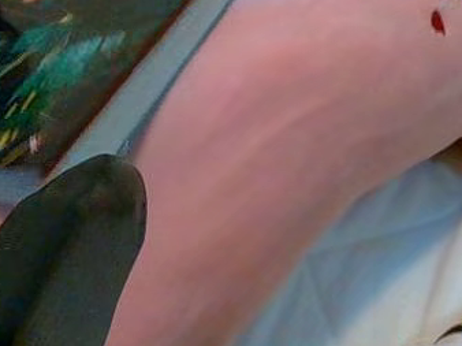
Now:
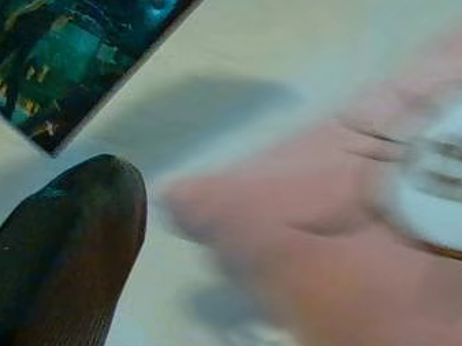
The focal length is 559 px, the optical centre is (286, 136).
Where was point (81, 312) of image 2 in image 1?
on the gripper
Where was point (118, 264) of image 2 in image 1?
on the gripper
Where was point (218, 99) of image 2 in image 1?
out of view
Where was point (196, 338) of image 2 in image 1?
out of view
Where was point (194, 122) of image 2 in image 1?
out of view
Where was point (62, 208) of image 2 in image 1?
on the gripper
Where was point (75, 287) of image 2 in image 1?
on the gripper
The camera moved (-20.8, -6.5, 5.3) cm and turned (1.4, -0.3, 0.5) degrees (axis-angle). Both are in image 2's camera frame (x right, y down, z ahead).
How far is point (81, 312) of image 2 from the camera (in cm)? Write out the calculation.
Match in image 1: it moves with the camera, so can't triangulate
Estimated depth ≈ 7.4 cm
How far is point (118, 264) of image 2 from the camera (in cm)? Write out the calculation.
Match in image 1: it moves with the camera, so can't triangulate
Estimated depth ≈ 9.1 cm
